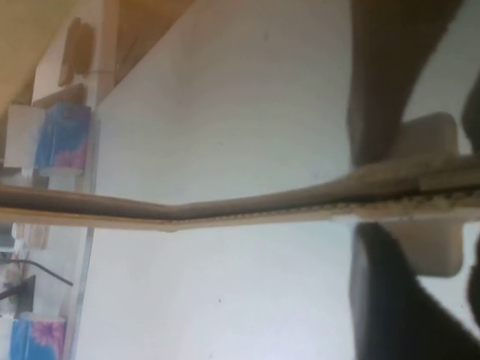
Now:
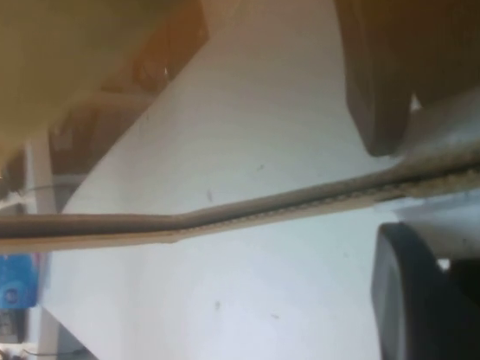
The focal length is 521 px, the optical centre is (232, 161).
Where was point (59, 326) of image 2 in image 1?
out of view
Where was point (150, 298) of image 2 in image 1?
out of view
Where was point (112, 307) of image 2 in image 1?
out of view
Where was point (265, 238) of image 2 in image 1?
out of view
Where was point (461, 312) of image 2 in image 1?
on the gripper
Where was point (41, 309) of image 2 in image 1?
out of view
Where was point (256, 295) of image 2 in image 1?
out of view
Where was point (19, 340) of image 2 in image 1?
out of view
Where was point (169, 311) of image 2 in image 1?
out of view
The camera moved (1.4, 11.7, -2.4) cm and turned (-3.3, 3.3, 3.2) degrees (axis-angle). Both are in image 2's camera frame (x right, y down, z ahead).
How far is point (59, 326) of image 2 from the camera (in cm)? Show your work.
Match in image 1: out of view, so can't triangulate
Estimated depth ≈ 88.8 cm
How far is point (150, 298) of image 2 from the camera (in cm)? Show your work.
Match in image 1: out of view, so can't triangulate
Estimated depth ≈ 54.3 cm
